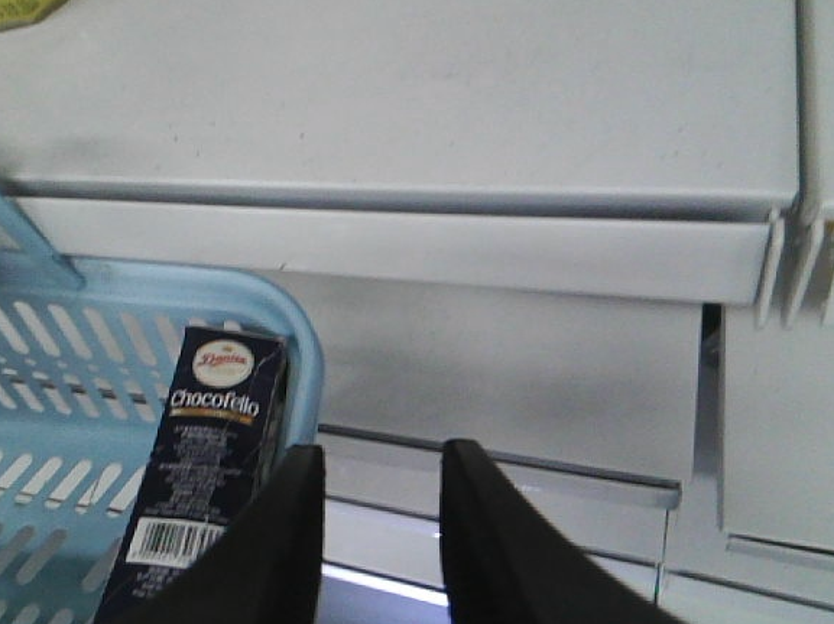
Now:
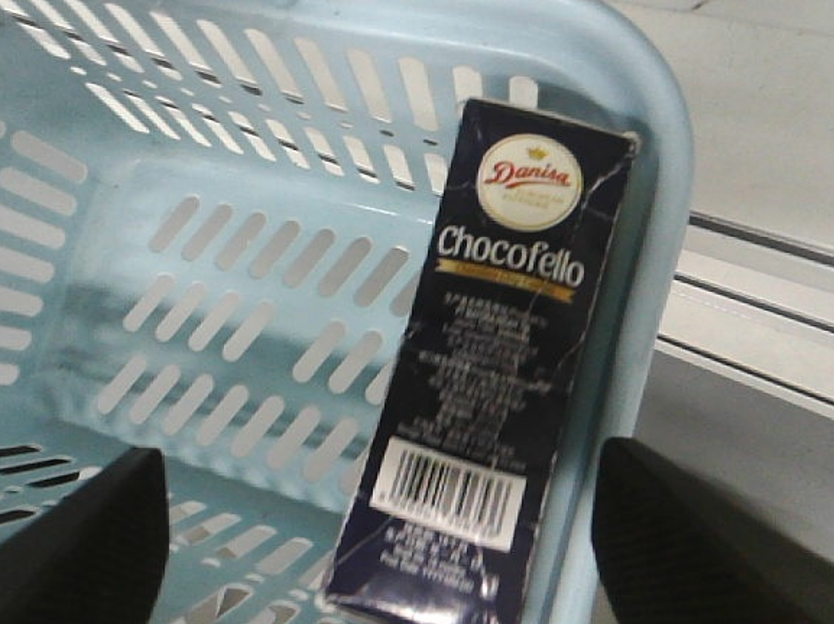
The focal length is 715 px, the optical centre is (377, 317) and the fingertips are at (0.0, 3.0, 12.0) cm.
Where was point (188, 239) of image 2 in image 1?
out of view
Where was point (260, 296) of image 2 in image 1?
[54, 525]
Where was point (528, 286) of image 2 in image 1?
[224, 416]
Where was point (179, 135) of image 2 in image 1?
out of view
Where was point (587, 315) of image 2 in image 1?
[262, 431]
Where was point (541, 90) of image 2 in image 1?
[241, 327]
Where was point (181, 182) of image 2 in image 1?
out of view
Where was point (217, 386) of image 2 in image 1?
[10, 608]
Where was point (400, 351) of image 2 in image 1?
[147, 468]
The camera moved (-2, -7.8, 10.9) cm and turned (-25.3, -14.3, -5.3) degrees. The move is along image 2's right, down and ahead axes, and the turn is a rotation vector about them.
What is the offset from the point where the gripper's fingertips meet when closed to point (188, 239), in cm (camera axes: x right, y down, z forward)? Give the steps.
Match in image 1: out of view, so can't triangulate
Depth by eye ≈ 34.9 cm
Right of the camera = (x - centre x) × depth / focal length = (188 - 377) × 34.9 / 715 = -9.2 cm
Down from the camera = (y - centre y) × depth / focal length = (239 - 317) × 34.9 / 715 = -3.8 cm
Offset = (right, down, depth) - fingertips = (-9.2, -3.8, 34.9) - (0.0, 3.0, 12.0) = (-9.2, -6.8, 22.9) cm
If I closed now, would that point be between the fingertips? no
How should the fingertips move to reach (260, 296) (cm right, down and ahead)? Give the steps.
Match in image 1: (54, 525)
Lens distortion: small
Without the rotation = (54, 525) rotated by (25.3, 14.3, 5.3) degrees = (255, 178)
Parallax in y = 178 - 296 = -118 px
Pixels from centre = 178 - 317 = -139 px
Depth = (focal length × move down - pixels from centre × move ahead) / parallax = (715 × (-7.8) - (-139) × 10.9) / (-118) = (-5577 - (-1515.1)) / (-118) = -4061.9 / (-118) = 34.4 cm
Right of the camera = (x - centre x) × depth / focal length = (260 - 377) × 34.4 / 715 = -5.6 cm
Down from the camera = (y - centre y) × depth / focal length = (296 - 317) × 34.4 / 715 = -1.0 cm
Offset = (right, down, depth) - fingertips = (-5.6, -1.0, 34.4) - (0.0, 3.0, 12.0) = (-5.6, -4.0, 22.4) cm
If I closed now, would that point be between the fingertips? no
